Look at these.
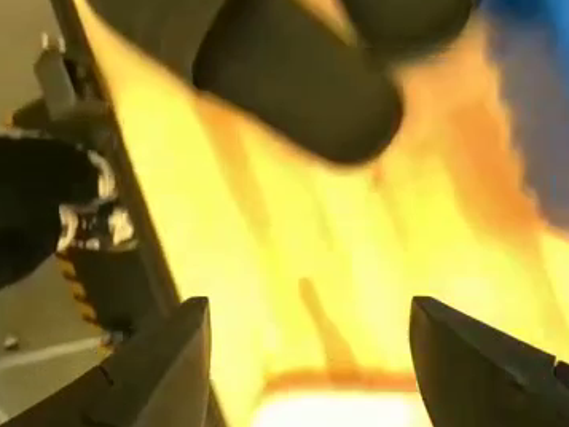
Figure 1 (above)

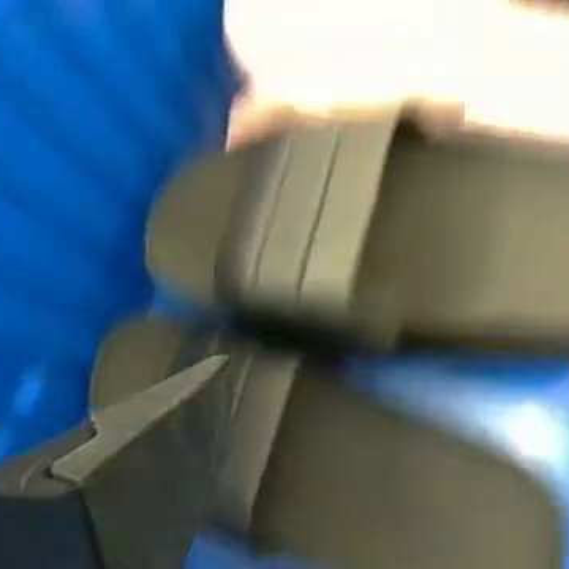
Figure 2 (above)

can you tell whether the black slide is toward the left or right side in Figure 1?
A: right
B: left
B
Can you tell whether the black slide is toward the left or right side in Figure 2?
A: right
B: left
A
